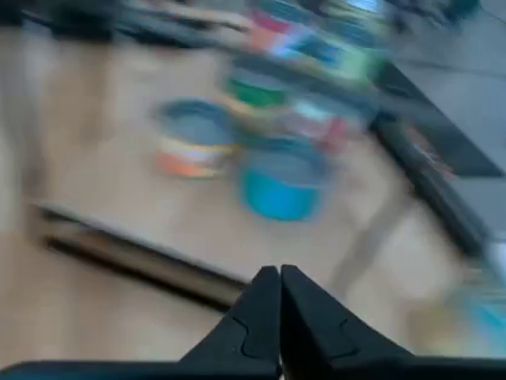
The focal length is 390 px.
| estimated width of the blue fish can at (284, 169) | 6 cm |
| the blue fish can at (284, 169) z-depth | 29 cm |
